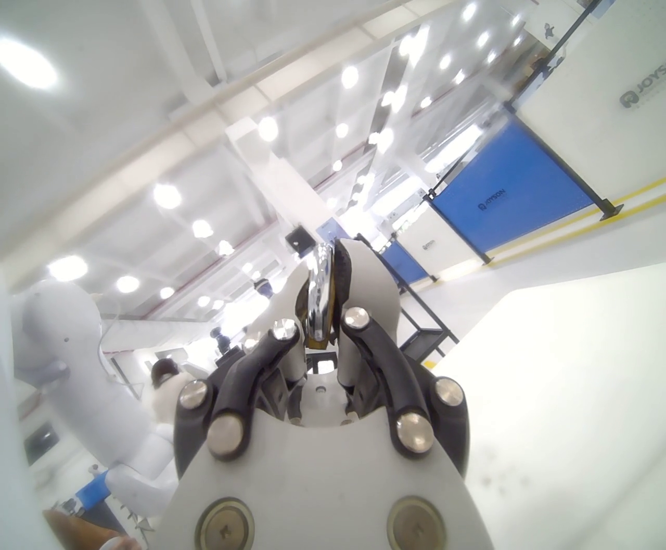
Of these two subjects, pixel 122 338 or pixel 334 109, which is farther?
pixel 122 338

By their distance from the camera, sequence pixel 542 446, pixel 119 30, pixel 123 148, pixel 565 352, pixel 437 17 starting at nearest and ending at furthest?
pixel 542 446, pixel 565 352, pixel 119 30, pixel 123 148, pixel 437 17

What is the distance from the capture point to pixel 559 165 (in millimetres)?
1816

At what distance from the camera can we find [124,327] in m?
3.630

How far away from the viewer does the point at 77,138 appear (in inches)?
68.40

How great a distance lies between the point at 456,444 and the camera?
64 millimetres

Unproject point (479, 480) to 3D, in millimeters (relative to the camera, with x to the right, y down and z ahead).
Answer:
(183, 258, 281)

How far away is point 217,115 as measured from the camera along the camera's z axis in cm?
208.9

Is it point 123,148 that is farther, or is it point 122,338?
point 122,338

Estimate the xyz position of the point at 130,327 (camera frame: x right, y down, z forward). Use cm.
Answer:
(-300.3, 94.7, 372.4)

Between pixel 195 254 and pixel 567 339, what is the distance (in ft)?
13.659

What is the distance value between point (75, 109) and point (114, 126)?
281 millimetres

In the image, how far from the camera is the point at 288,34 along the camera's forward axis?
7.027 feet

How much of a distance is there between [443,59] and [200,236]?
4118 mm

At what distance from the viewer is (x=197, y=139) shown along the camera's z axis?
2041 mm

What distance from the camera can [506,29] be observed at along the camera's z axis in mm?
3315

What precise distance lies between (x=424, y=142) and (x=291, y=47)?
3.277 meters
